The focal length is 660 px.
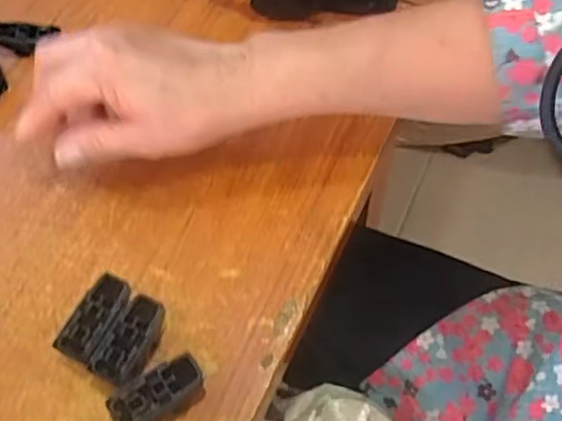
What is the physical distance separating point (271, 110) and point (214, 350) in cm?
13.7

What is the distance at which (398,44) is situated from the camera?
350 millimetres

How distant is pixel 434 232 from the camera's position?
3.675 ft

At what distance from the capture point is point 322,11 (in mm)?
484

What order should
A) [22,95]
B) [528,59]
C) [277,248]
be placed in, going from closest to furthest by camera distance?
1. [528,59]
2. [277,248]
3. [22,95]

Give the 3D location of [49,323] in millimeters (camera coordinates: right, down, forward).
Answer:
(-133, 65, 376)

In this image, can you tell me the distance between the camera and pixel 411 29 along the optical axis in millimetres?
353

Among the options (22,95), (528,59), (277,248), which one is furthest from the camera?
(22,95)

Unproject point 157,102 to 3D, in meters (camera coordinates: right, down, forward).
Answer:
(-0.066, -0.058, 0.351)

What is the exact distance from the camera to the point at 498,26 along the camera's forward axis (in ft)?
1.127

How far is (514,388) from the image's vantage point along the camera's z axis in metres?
0.430

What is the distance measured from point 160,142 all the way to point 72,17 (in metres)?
0.198

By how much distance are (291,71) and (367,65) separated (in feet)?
0.133

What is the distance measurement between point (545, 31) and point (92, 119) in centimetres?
24.8

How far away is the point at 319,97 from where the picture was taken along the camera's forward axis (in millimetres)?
360

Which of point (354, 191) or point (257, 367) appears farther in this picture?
point (354, 191)

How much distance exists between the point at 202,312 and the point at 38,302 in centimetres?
9.8

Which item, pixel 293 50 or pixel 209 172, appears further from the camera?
pixel 209 172

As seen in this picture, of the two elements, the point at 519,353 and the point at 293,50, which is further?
the point at 519,353

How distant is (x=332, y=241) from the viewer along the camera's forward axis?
396 mm

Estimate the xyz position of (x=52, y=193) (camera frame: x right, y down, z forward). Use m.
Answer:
(-0.147, -0.011, 0.421)

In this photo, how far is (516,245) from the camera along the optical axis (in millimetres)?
1100

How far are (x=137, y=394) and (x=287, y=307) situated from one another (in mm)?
95
